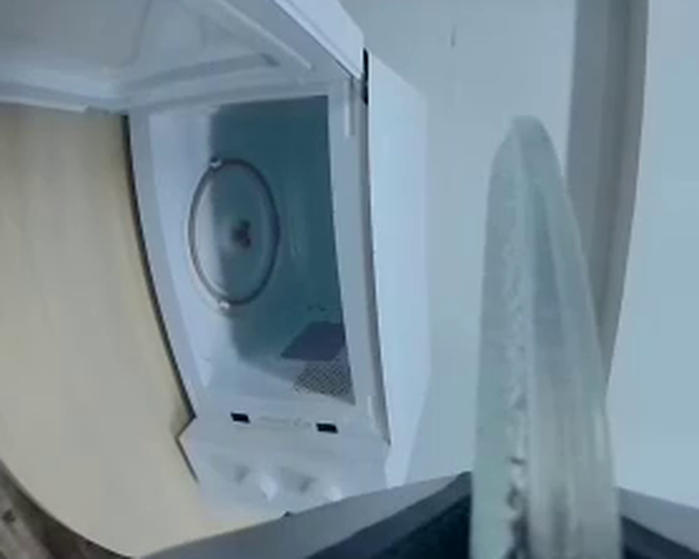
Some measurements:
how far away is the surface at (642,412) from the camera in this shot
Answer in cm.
It's about 84.7 cm away.

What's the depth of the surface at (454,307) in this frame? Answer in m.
About 1.074 m from the camera.

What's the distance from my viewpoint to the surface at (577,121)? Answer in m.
Approximately 0.837 m.

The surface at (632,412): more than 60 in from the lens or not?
no

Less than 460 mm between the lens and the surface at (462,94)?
no

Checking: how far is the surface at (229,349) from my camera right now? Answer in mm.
About 480 mm.

